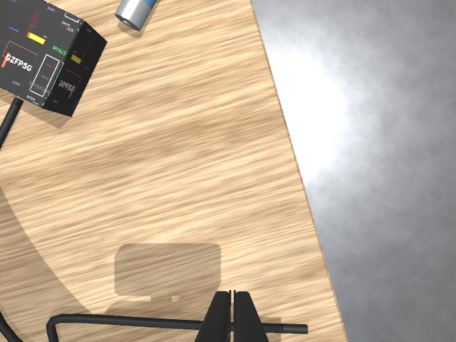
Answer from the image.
gripper-frame vertical shift to the box at pixel column 46, row 54 (m)	up: 0.131
fingertips → the surface at column 22, row 1 (m)	0.233
pre-approach fingertip alignment for the surface at column 191, row 316 (m)	left: 0.032 and down: 0.063
claw alignment to the surface at column 121, row 57 (m)	left: 0.087 and up: 0.140
the box at pixel column 46, row 54 along-axis offset from fingertips (m)	0.081
